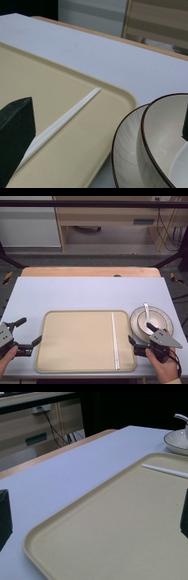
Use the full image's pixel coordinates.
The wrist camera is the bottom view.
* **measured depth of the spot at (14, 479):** 419 millimeters
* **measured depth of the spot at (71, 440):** 1750 millimeters
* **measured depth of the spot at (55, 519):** 277 millimeters
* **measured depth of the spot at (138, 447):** 524 millimeters
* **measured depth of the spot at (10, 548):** 241 millimeters
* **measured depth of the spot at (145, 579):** 196 millimeters
